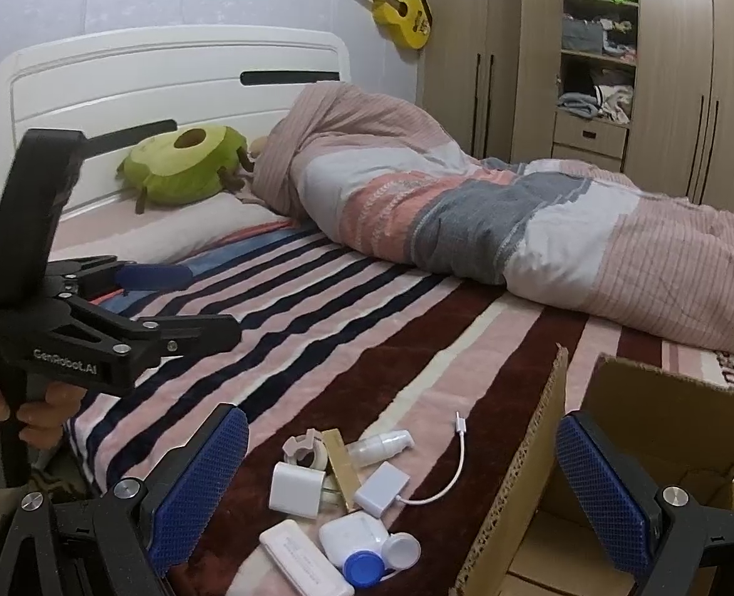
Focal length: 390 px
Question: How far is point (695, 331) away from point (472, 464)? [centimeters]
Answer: 44.7

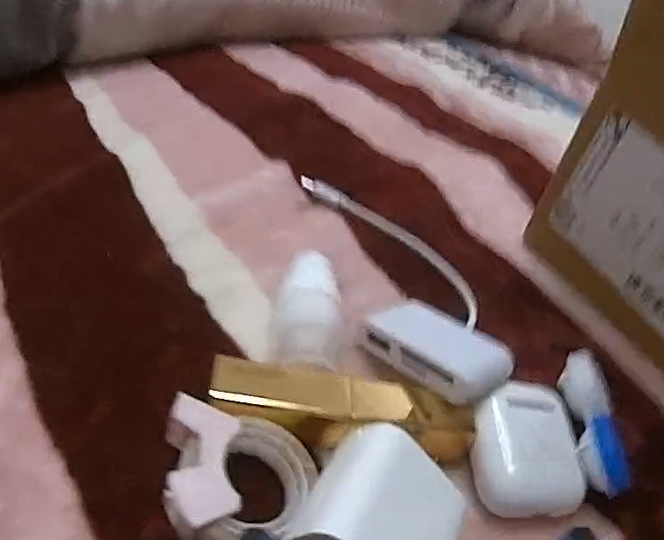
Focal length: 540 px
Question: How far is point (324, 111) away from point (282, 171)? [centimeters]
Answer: 10.9

